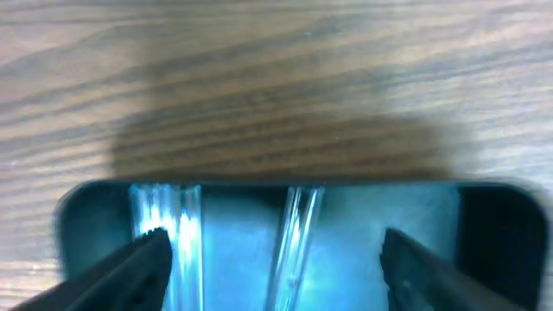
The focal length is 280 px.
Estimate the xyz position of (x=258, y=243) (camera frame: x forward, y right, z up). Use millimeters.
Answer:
(152, -10, -45)

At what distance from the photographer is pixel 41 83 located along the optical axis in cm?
14.4

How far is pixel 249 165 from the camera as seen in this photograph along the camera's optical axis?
14.5cm

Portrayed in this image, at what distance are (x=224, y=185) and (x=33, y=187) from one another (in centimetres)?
10.6

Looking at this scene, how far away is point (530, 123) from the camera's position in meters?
0.138

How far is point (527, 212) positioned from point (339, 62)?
0.326ft

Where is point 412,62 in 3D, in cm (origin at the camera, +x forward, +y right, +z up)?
(13.6, 6.6, 4.6)

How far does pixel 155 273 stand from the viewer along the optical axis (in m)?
0.090

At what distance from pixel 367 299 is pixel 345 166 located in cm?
7.6

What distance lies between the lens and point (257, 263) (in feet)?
0.503

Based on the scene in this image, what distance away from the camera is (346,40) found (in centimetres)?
13.5

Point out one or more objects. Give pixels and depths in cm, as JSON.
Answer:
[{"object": "tray", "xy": [492, 233], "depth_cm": 12.6}]

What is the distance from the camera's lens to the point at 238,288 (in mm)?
156

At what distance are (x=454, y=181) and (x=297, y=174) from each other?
0.252 feet

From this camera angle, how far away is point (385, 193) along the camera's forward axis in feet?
0.475

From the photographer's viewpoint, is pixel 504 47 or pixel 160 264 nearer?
pixel 160 264
